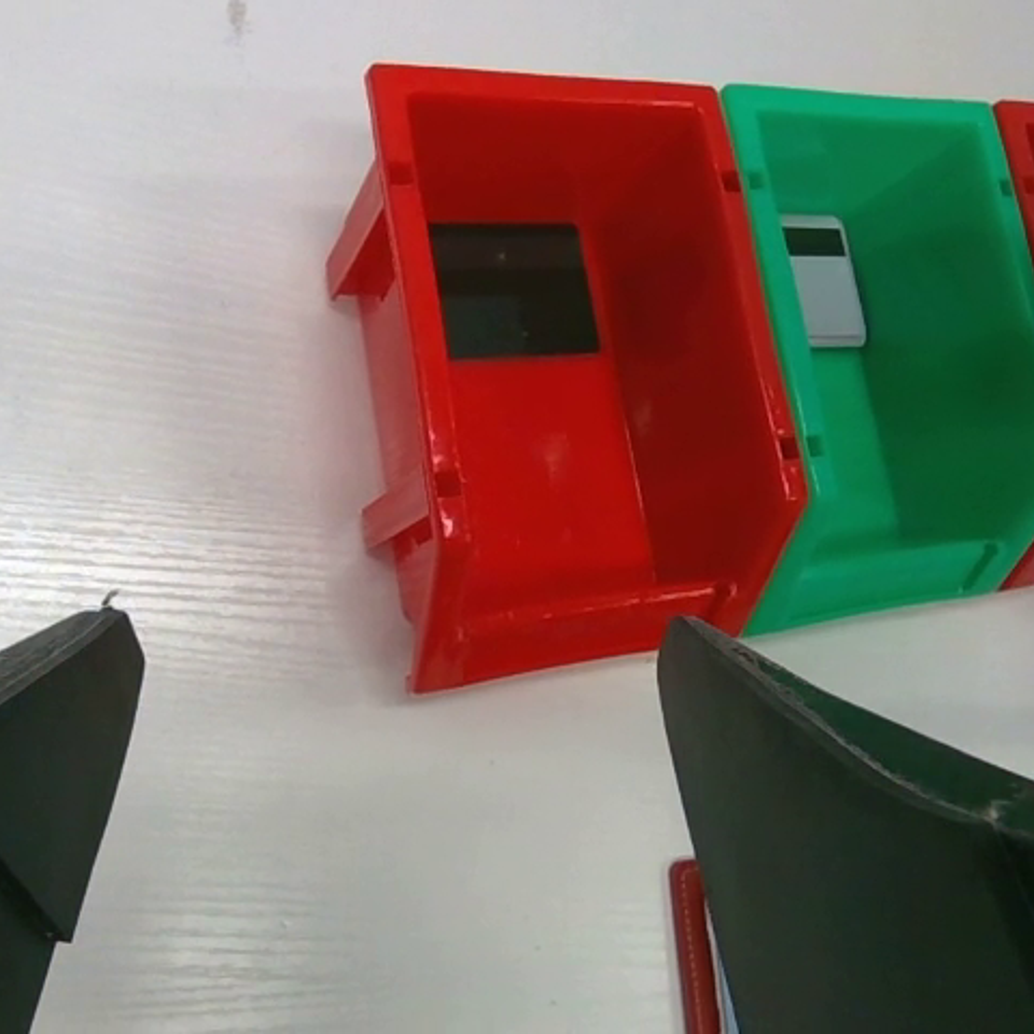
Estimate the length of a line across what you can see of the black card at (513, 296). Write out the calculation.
Real size ≈ 5.2 cm
Endpoints: (511, 224), (516, 355)
Size in the image = √((516 - 511)² + (355 - 224)²) = 131 px
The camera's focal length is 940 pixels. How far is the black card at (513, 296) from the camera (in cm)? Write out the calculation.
Distance = focal length · real size / size in the image = 940 · 5.2 / 131 = 37.3 cm
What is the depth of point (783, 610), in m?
0.323
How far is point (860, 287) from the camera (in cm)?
39.8
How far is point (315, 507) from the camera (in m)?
0.316
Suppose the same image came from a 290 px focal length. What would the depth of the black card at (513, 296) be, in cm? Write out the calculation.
Distance = focal length · real size / size in the image = 290 · 5.2 / 131 = 11.5 cm
